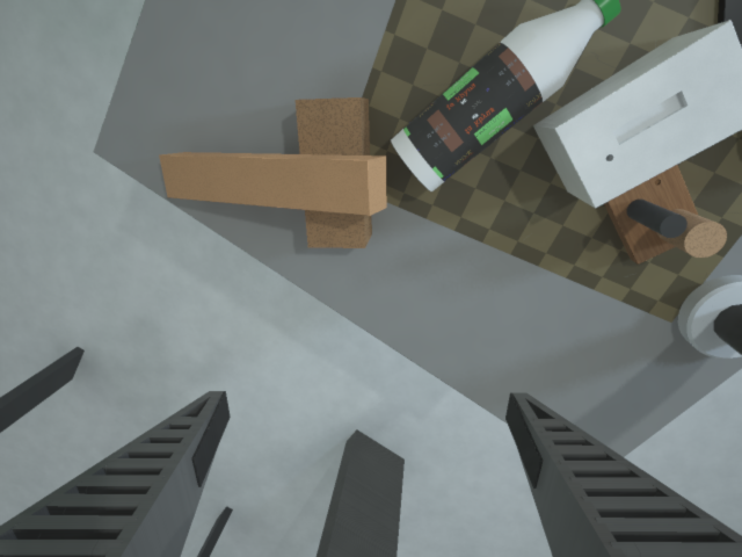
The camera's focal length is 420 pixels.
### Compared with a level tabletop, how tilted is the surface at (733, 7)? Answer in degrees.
0

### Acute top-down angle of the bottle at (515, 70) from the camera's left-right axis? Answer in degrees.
41

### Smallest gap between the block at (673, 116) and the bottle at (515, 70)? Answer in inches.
0.7

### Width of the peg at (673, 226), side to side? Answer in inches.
0.8

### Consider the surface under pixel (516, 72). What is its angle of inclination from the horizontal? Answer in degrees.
8

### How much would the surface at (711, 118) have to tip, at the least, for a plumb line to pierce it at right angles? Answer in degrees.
0

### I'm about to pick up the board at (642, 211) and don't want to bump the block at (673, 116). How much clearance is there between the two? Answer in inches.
0.3

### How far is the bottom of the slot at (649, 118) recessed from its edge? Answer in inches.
0.2

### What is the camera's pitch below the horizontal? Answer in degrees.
67

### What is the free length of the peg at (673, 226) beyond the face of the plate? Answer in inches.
2.6

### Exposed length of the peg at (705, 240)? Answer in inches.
2.0

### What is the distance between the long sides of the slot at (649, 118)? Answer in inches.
0.5

